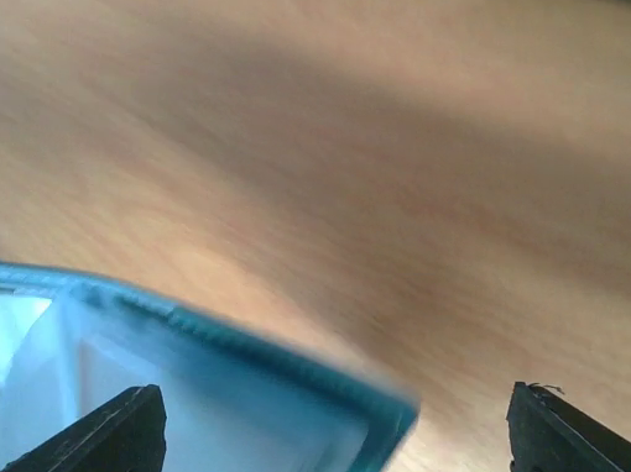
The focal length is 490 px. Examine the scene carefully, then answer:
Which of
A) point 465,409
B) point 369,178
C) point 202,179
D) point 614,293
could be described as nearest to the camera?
point 614,293

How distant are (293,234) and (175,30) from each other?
0.20m

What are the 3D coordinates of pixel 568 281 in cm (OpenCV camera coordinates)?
(11.2, 2.0, 21.1)

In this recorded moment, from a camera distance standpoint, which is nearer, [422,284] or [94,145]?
[422,284]

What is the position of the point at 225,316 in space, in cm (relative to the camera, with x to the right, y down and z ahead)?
(-5.5, 5.0, 30.1)

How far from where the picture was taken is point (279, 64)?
0.31m

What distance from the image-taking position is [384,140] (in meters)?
0.27

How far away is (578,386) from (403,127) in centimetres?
15.1

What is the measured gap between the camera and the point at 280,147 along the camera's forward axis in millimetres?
302

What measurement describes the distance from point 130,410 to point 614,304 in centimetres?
19.7

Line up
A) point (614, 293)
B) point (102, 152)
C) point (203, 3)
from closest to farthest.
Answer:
1. point (614, 293)
2. point (203, 3)
3. point (102, 152)

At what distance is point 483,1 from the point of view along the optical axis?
0.25 meters

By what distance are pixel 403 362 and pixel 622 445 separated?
0.18 m

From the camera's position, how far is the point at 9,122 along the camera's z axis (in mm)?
464

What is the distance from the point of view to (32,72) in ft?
1.50

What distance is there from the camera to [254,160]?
31.0cm

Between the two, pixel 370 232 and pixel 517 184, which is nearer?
pixel 517 184

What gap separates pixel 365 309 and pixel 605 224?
12.0 centimetres

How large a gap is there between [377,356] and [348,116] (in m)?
0.14

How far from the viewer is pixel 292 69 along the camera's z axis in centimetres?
30.7

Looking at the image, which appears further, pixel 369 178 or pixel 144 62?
pixel 144 62

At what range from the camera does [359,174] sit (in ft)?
0.89

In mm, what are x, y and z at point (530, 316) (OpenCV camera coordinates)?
(97, 37, 216)
